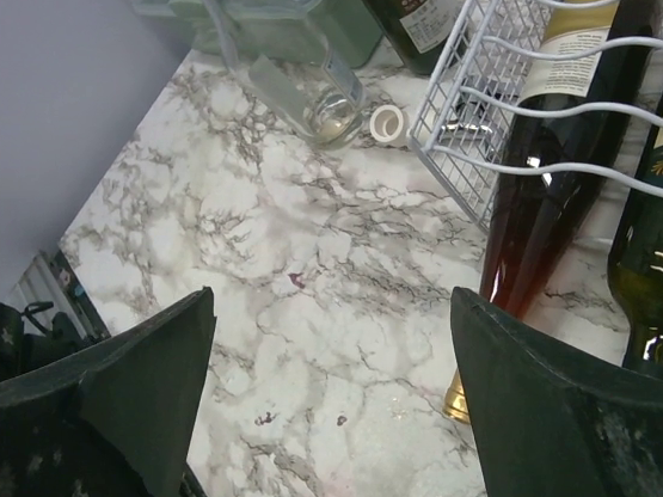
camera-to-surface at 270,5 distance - 48.0 centimetres.
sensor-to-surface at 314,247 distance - 47.9 centimetres.
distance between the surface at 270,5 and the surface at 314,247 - 25.5 centimetres.
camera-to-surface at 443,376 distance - 35.5 centimetres.
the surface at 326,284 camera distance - 45.2 centimetres.
